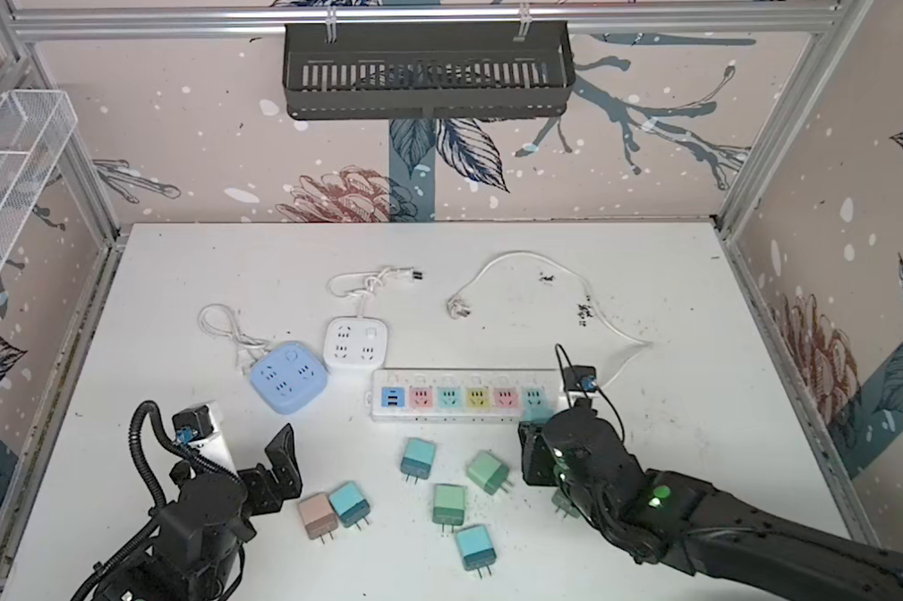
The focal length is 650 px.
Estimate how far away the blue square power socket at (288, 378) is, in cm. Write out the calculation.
Edges: (264, 403), (313, 354)
Real span ≈ 10.4 cm
Span in pixels = √((313 − 264)² + (403 − 354)²) = 69 px
Depth = focal length × real span ÷ span in pixels = 650 × 10.4 ÷ 69 = 98.0 cm
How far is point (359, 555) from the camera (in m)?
0.86
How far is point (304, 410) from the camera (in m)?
0.99
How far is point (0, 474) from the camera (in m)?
0.95
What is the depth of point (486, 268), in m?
1.15
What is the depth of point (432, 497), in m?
0.89
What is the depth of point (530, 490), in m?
0.90
